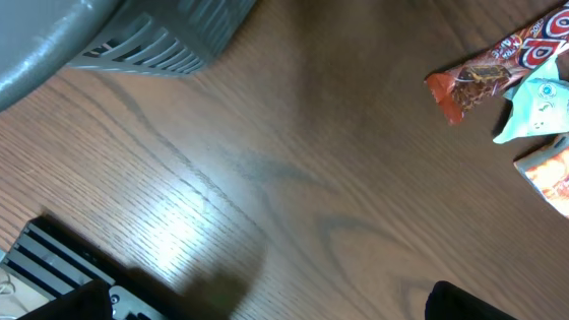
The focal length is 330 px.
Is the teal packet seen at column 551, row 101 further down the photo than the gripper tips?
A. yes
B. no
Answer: B
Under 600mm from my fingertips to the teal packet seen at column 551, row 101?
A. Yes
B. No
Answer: A
